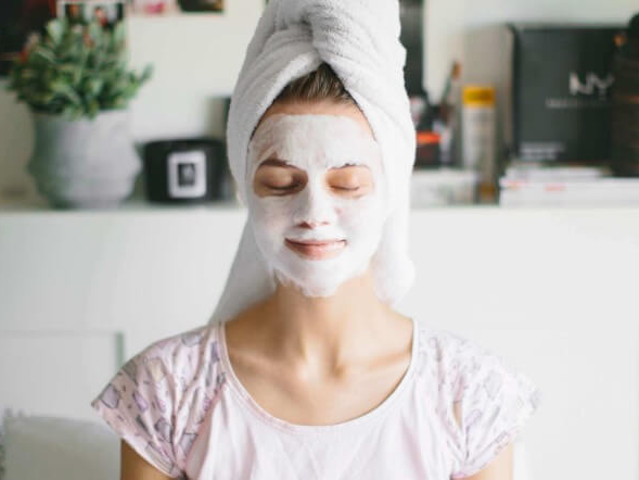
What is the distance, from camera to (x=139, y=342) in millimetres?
1725

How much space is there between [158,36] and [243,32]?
16 cm

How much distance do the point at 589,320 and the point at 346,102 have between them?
2.80ft

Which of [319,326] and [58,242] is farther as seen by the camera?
[58,242]

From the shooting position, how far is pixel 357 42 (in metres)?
1.05

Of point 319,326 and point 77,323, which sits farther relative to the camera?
point 77,323

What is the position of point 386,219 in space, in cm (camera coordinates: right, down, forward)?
(8, -3, 118)

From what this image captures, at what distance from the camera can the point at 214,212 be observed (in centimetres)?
168

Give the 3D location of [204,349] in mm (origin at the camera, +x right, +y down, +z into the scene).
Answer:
(-148, 140, 1207)

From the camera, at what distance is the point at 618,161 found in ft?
5.56

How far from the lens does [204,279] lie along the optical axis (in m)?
1.70

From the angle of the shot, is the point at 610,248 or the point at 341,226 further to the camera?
the point at 610,248

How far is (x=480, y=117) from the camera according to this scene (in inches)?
70.4

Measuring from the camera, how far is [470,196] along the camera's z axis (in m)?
1.75

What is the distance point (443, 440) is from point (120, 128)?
33.5 inches

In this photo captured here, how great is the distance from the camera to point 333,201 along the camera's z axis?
108 cm

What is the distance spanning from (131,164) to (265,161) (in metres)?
0.69

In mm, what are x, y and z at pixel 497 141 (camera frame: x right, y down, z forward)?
(356, -196, 1875)

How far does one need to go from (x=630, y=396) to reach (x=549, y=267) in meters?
0.30

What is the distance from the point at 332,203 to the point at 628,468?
3.40ft

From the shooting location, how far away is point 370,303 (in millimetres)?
1195
